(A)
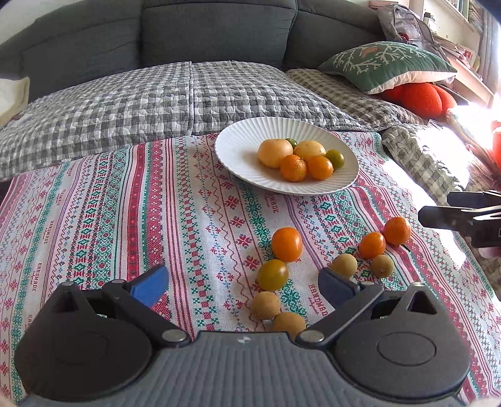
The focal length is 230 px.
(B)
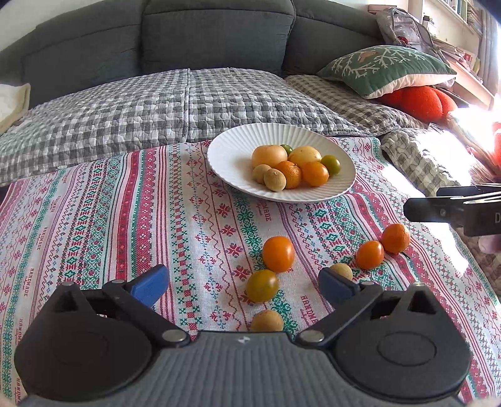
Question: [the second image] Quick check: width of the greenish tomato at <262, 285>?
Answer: roughly 2.9 cm

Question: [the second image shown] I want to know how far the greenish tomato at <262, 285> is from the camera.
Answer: Maybe 19.5 cm.

